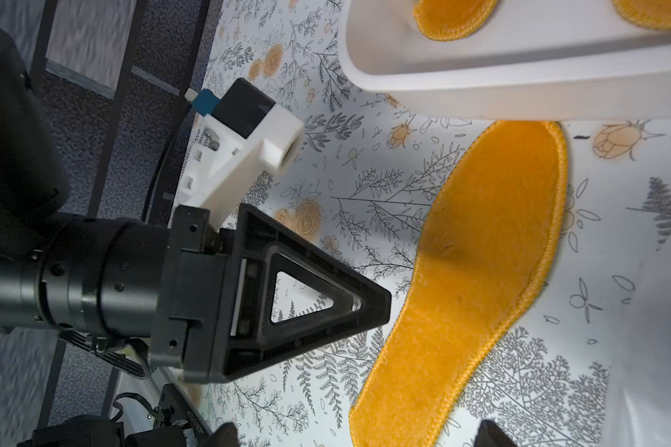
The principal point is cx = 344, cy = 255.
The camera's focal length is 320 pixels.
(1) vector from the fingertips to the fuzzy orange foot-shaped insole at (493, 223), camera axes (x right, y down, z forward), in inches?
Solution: (3.3, -2.8, 3.8)
